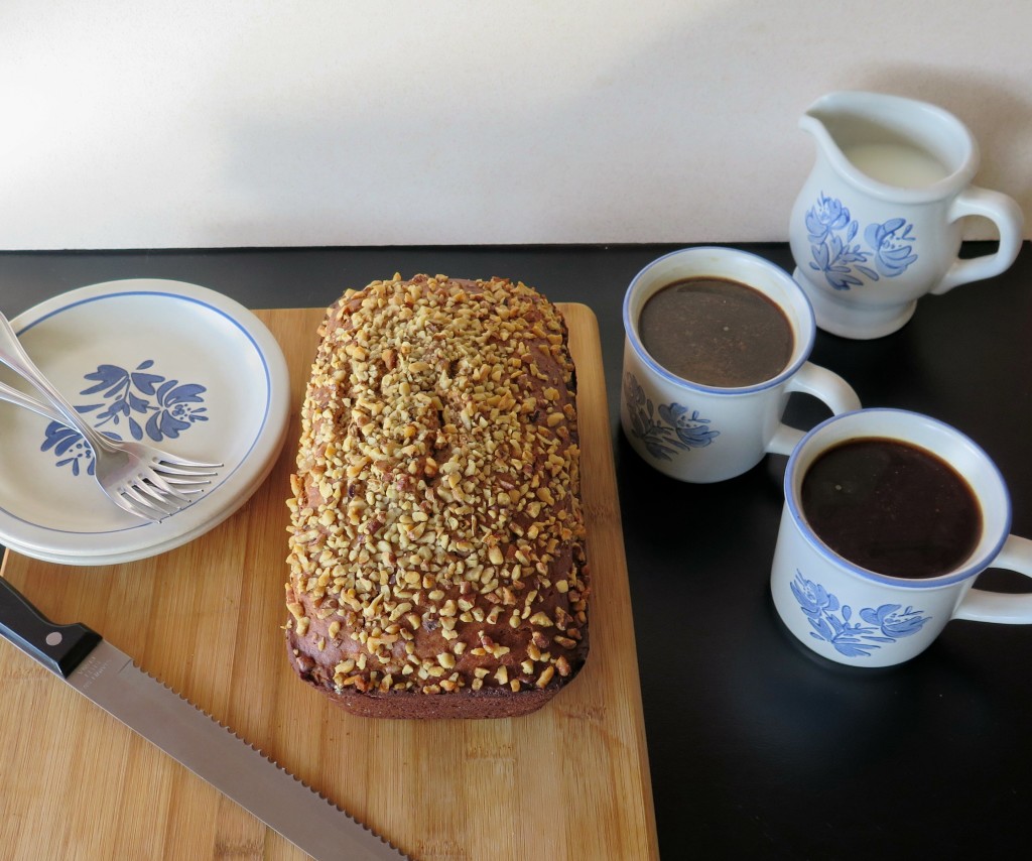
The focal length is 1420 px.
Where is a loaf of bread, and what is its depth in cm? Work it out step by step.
Location: (437, 505)
Endpoints: (434, 716), (443, 275)
Apparent size = √((443 − 434)² + (716 − 275)²) = 441 px
True size ≈ 18.5 cm
Depth = focal length × true size / apparent size = 1420 × 18.5 / 441 = 59.6 cm
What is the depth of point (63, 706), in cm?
62.5
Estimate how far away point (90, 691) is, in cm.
61.6
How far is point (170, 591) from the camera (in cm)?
65.2
